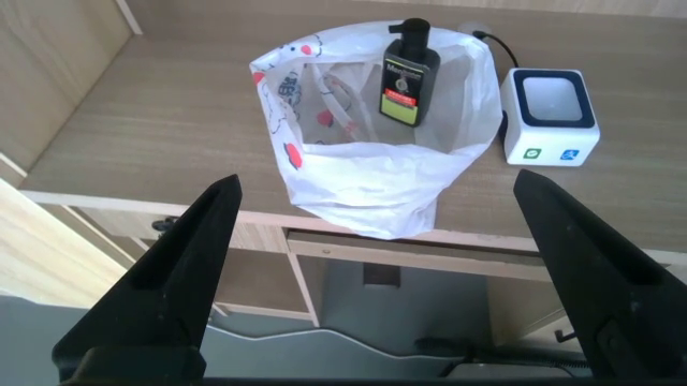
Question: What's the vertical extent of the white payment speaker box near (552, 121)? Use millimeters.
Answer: 66mm

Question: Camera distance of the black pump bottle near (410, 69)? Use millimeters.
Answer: 401mm

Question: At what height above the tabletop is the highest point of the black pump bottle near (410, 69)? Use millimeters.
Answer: 130mm

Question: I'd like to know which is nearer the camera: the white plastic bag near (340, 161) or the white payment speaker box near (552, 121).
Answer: the white plastic bag

